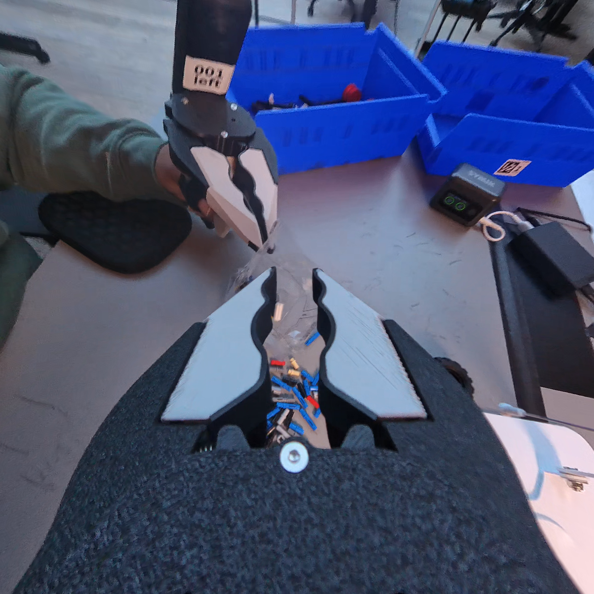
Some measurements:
How far from the camera would you say point (328, 337) is?
[A] 10.1 centimetres [B] 19.7 centimetres
A
How far from the camera would you say point (99, 312) is?
[A] 53.2 centimetres [B] 100.1 centimetres [C] 15.0 centimetres [D] 28.2 centimetres
D
How far from the camera would you say point (574, 72) is?
[A] 6.4 centimetres [B] 12.2 centimetres [C] 23.5 centimetres [D] 45.2 centimetres
D
